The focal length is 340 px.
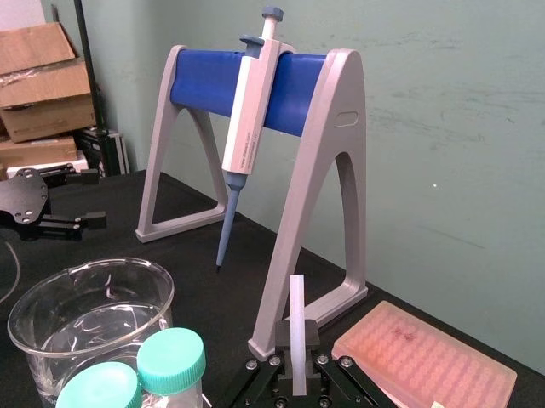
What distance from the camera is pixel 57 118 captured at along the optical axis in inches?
61.69

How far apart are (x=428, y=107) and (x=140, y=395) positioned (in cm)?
60.7

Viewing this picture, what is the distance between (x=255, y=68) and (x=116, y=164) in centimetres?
151.4

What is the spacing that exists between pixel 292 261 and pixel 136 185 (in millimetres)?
527

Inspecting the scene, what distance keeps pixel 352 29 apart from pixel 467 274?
515mm

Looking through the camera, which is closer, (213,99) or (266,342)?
(266,342)

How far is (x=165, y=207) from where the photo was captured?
0.625 metres

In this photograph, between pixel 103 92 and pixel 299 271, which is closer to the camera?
pixel 299 271

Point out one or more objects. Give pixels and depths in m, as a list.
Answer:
- rod [297,334]: 0.148 m

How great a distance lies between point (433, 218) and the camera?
0.637 m

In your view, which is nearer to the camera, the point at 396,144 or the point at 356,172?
the point at 356,172

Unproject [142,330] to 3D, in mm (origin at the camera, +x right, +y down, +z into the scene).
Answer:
(-76, 69, 190)

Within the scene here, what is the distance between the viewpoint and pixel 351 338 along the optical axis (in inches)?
10.95

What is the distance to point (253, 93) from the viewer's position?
293 mm

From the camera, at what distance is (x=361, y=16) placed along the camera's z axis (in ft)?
2.058

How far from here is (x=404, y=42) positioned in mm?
585

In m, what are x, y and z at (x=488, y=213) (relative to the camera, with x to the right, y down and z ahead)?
(0.360, 0.007, 0.564)

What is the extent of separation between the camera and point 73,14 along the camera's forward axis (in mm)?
1718
